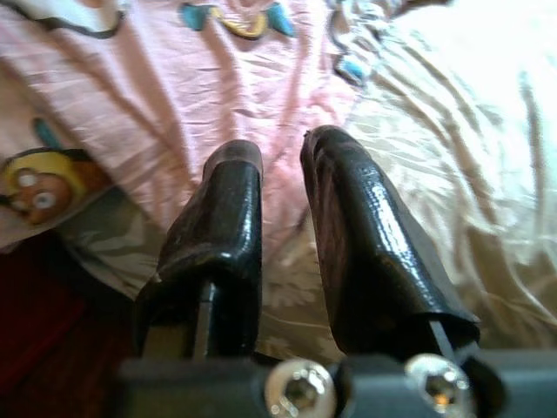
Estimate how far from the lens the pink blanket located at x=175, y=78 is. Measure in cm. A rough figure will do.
About 34 cm

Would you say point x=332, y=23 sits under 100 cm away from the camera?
Yes

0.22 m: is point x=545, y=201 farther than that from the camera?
Yes

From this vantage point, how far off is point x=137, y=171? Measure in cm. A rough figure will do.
About 31 cm

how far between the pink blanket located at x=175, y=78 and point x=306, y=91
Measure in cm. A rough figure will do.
About 14 cm

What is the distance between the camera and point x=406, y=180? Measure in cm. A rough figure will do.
About 35 cm

